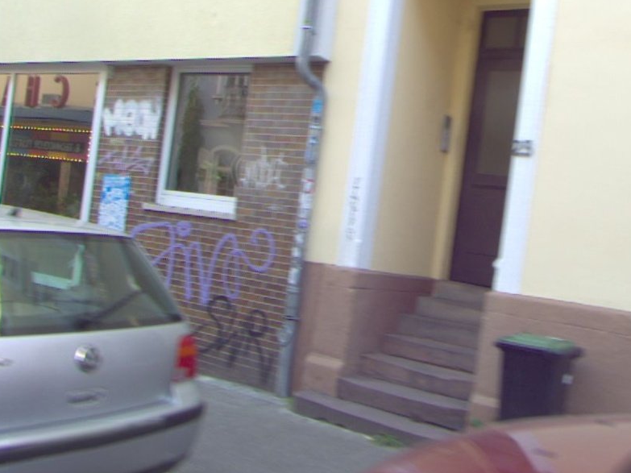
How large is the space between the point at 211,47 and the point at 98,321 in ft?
15.0

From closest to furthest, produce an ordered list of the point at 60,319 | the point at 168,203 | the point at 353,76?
the point at 60,319 → the point at 353,76 → the point at 168,203

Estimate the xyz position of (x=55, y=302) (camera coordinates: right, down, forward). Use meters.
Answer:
(-1.17, 0.29, 3.82)

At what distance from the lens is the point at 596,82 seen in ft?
17.7

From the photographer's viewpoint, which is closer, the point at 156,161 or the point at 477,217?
the point at 477,217

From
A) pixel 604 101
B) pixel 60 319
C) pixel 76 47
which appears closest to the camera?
pixel 60 319

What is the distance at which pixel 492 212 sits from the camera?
7376 millimetres

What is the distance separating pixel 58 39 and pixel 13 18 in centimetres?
96

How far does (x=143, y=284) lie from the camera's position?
13.1 ft

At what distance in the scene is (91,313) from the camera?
145 inches

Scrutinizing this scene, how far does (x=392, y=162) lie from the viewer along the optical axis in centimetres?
682

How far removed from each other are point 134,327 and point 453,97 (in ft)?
15.3

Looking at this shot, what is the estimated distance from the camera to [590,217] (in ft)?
17.5

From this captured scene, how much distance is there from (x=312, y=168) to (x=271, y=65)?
3.69 ft

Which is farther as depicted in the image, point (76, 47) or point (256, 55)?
point (76, 47)

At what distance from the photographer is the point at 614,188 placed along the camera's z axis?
526cm

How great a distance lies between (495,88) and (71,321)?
18.5 feet

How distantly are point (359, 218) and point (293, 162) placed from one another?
87 cm

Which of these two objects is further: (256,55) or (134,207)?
(134,207)

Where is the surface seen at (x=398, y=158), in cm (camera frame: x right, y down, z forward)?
(73, -65, 686)

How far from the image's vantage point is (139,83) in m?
8.35

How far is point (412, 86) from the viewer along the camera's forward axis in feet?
22.7

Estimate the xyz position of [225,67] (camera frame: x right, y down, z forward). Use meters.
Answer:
(-0.83, -1.54, 7.81)
